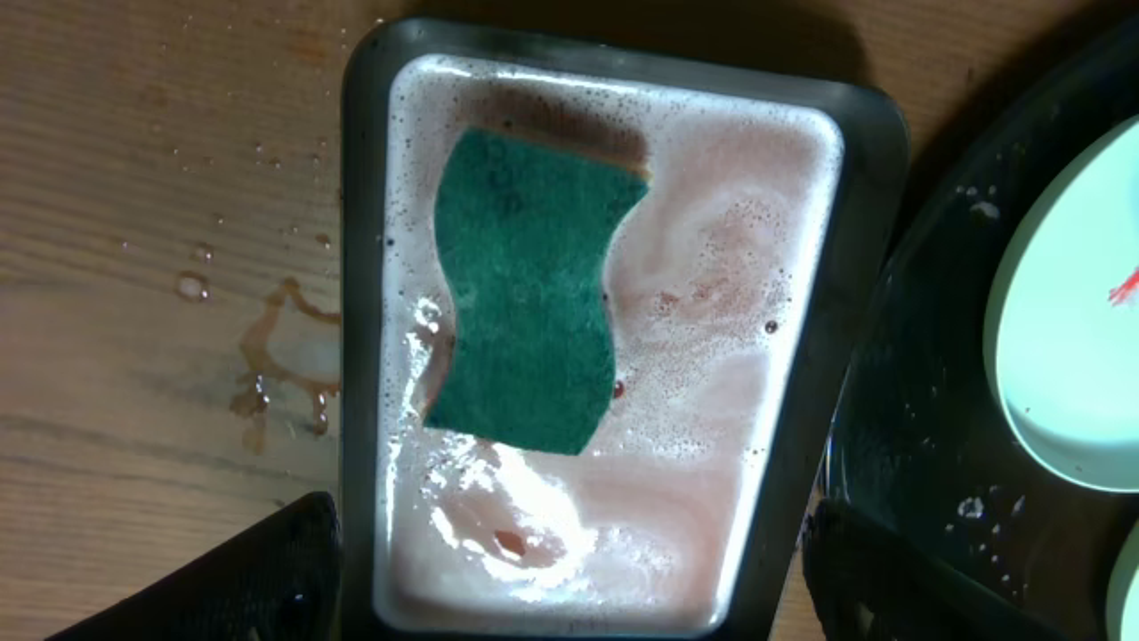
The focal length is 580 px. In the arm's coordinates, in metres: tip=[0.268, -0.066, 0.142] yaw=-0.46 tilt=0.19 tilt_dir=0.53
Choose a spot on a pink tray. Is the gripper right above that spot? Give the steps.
Pink tray: at (362, 321)
Where the gripper would land: (531, 298)
Gap right in the picture ≈ -0.068 m
Gap up in the picture ≈ -0.009 m
Picture right, in the arm's axes = (cos(yaw), sin(yaw)) = (cos(-0.46), sin(-0.46)) = (0.896, -0.444)
Picture up, in the arm's axes = (-sin(yaw), cos(yaw)) = (0.444, 0.896)
Move = gap right × picture right + gap up × picture up = -0.068 × (0.896, -0.444) + (-0.009) × (0.444, 0.896) = (-0.065, 0.022) m
Target = tip + move = (0.268, -0.066) + (-0.065, 0.022) = (0.203, -0.044) m
Length of the move = √((-0.065)² + 0.022²) = 0.069 m
Lined up (within 0.02 m)? 0.069 ≥ 0.02, so no
